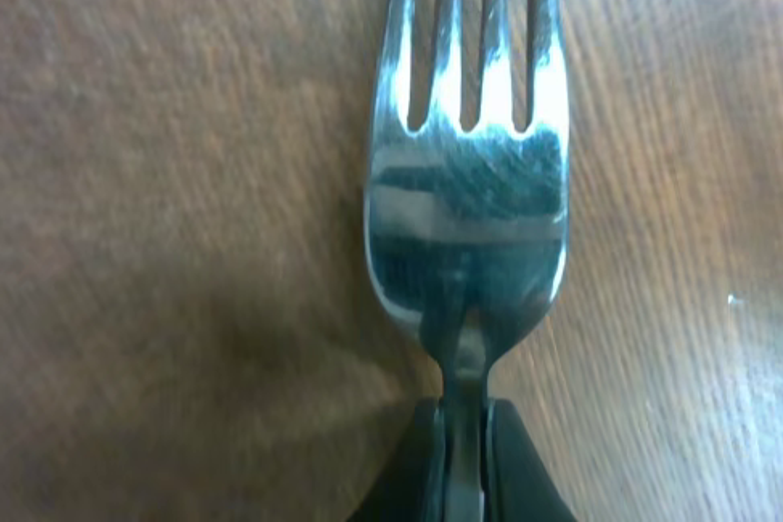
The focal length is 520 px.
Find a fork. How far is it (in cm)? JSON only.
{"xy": [468, 187], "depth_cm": 8.0}
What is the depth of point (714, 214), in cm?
9.8
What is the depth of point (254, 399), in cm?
9.7
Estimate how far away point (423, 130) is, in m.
0.079
